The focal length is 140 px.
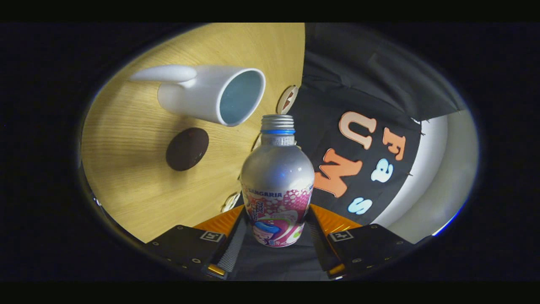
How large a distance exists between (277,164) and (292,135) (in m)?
0.032

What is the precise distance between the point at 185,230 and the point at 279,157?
101 millimetres

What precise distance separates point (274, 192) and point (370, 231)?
8.7 centimetres

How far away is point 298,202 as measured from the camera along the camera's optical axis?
0.108m

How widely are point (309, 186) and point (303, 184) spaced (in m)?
0.010

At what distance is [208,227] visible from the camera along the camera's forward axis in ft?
0.289

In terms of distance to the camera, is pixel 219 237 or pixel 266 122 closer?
pixel 219 237

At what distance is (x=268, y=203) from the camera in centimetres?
10.4

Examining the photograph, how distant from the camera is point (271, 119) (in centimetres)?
10.7

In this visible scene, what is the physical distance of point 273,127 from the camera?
0.107 m

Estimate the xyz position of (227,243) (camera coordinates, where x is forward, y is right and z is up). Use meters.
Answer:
(0.070, -0.033, -0.072)

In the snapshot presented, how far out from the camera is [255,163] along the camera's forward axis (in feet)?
0.350

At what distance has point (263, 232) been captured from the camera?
0.120m

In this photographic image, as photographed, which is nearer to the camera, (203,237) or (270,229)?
(203,237)

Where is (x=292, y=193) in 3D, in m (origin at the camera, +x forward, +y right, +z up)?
(0.102, 0.015, -0.035)

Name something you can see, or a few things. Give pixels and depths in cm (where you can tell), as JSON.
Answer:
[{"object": "dark round coaster", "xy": [187, 148]}, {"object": "silver bottle", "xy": [277, 186], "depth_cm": 9.8}, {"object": "white cup", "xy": [211, 95]}, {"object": "wooden tabletop", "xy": [139, 190]}]

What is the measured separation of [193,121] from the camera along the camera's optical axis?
0.662ft
